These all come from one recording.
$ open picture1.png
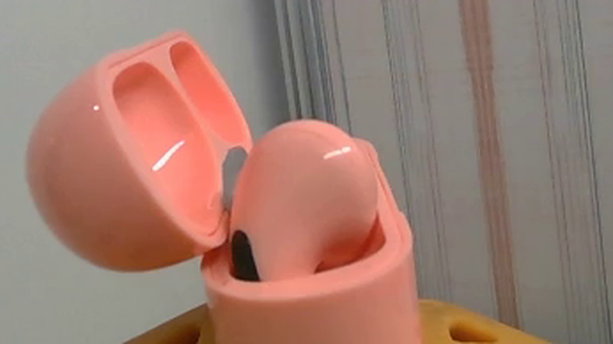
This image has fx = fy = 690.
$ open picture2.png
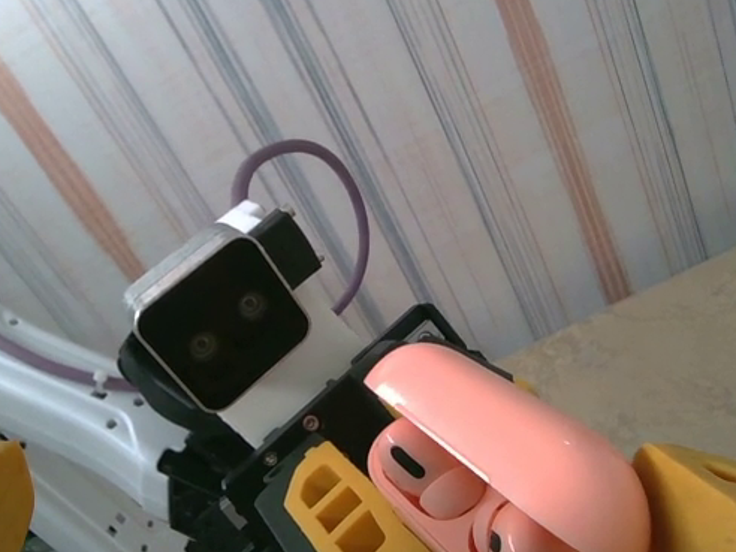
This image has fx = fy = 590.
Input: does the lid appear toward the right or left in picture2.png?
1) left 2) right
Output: 2)
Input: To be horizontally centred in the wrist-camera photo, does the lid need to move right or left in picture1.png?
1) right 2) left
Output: 1)
